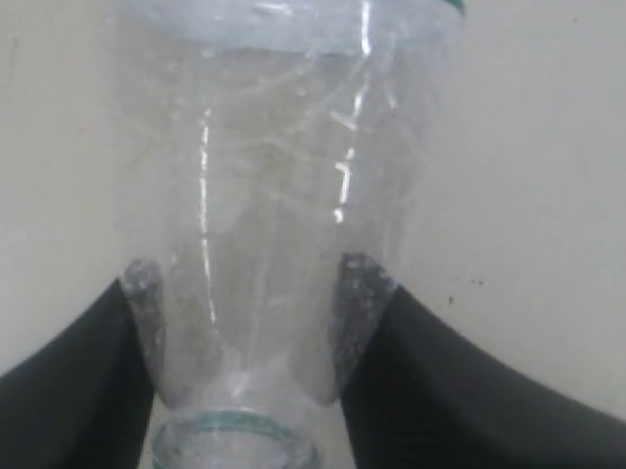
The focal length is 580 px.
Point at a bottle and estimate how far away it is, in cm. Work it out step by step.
Position in the image: (276, 63)
Endpoints: (120, 220), (414, 220)
Size in pixels = 414 - 120 = 294 px
Actual size ≈ 7.0 cm
Distance = focal length × actual size / size in pixels = 580 × 7.0 / 294 = 13.8 cm
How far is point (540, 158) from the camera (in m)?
0.131
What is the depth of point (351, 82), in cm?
13.8
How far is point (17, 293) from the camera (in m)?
0.148
